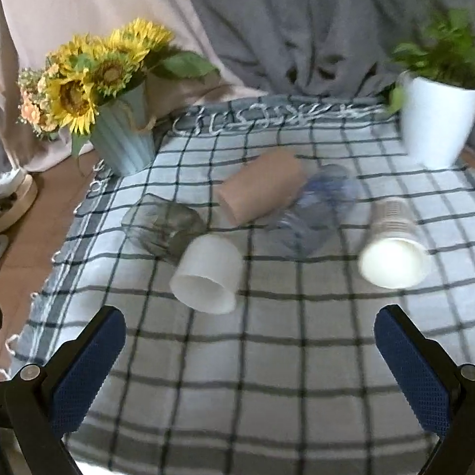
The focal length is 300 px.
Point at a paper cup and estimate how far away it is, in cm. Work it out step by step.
Location: (205, 272)
Opposite edges: (177, 267), (240, 279)
Size in the image = √((240 - 177)² + (279 - 267)²) = 64 px
True size ≈ 6.5 cm
Depth = focal length × true size / size in the image = 300 × 6.5 / 64 = 30.5 cm
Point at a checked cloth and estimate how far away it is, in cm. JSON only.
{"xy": [279, 396], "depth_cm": 24.5}
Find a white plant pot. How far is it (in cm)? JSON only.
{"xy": [437, 114], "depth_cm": 37.1}
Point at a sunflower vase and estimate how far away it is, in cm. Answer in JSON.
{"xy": [121, 139], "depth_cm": 47.8}
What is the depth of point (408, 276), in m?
0.293
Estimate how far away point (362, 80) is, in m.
0.523
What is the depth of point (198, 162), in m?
0.531
